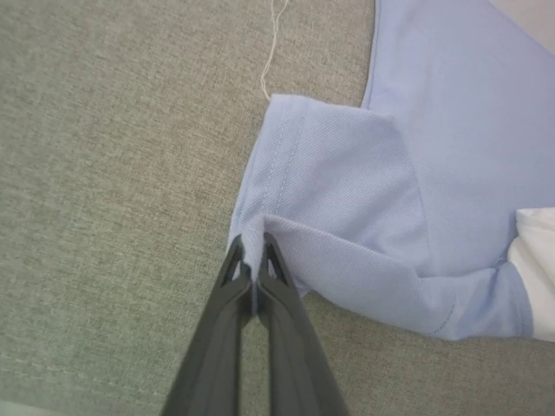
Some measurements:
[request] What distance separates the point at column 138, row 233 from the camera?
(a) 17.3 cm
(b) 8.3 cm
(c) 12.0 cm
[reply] (c)
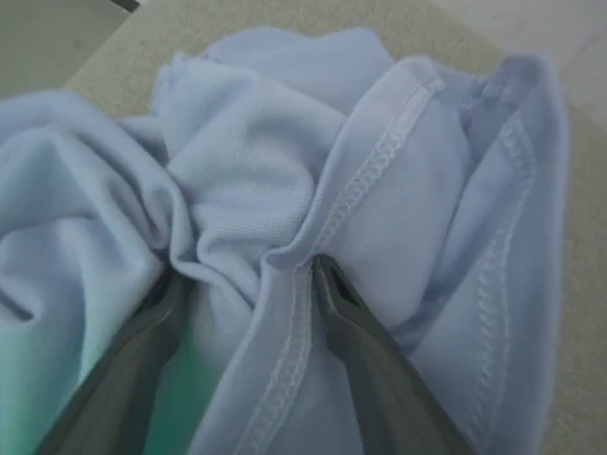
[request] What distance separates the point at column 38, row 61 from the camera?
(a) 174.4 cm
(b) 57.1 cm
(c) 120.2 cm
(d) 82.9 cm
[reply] (b)
